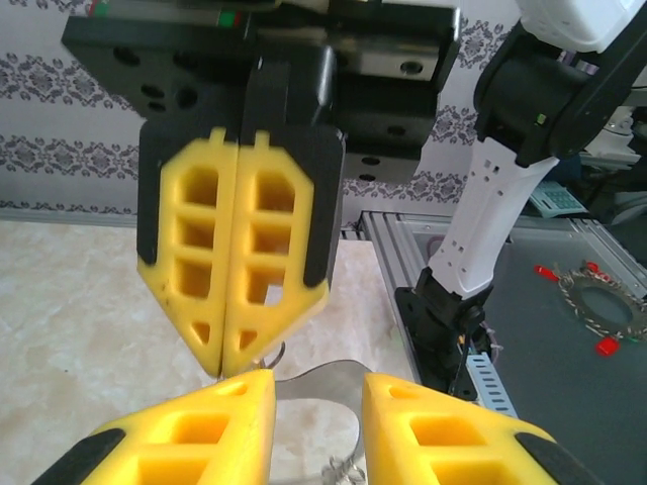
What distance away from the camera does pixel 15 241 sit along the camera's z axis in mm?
618

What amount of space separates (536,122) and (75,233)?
67.0cm

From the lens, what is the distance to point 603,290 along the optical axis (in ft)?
2.454

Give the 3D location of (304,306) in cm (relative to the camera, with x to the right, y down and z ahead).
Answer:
(-0.3, 1.6, 10.3)

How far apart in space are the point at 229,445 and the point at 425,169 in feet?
2.511

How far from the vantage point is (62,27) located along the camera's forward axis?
1.823 ft

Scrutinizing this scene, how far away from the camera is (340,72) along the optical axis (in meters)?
0.114

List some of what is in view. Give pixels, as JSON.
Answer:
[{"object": "ring", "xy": [324, 382]}]

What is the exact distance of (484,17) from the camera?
59.9 centimetres

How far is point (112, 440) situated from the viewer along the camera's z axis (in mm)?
62

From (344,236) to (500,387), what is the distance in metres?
0.378

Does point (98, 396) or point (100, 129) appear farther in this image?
point (100, 129)

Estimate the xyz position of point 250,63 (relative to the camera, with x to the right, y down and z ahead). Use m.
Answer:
(-0.017, -0.047, 0.101)

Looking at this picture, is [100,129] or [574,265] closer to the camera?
[100,129]

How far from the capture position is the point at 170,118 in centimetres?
10.1

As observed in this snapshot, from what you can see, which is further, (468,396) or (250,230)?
(468,396)

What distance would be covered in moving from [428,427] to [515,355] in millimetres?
616

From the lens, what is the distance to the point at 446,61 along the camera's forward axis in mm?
107
